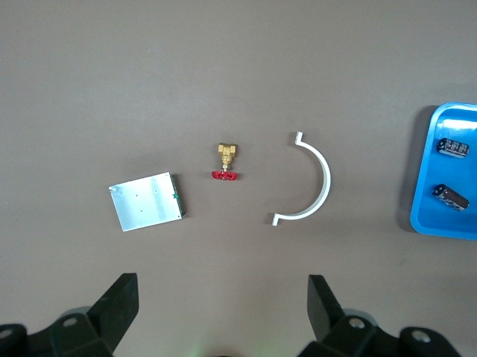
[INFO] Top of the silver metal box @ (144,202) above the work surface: 4 cm.
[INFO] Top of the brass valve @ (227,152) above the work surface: 3 cm.
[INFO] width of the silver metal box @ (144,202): 13 cm.
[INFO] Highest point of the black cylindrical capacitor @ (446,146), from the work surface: 3 cm.
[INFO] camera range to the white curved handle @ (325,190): 59 cm.
